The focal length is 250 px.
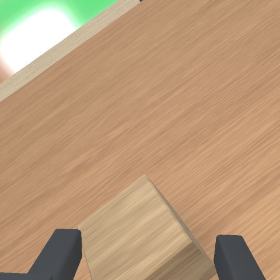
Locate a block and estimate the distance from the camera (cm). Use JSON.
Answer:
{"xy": [141, 239], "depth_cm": 12.7}

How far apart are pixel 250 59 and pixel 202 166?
5.36 inches

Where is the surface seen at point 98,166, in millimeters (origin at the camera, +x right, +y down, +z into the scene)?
(-42, 27, 262)

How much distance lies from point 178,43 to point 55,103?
21.4cm

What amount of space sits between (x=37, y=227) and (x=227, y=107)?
214 mm

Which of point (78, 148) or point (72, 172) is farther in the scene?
point (78, 148)

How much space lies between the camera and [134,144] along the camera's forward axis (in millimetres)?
257

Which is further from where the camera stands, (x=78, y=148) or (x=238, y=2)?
(x=238, y=2)

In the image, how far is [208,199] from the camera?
0.592ft

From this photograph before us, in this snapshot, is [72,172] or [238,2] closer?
[72,172]

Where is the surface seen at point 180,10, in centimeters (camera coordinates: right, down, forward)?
(6.9, -22.1, 42.5)

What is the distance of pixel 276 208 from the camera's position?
0.155m

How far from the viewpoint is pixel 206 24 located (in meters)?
0.350

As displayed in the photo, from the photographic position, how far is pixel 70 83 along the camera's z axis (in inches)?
17.34

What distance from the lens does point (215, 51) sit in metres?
0.297

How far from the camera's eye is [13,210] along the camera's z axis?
0.282 meters

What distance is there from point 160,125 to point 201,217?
11.1 centimetres

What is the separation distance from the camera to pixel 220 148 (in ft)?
0.668
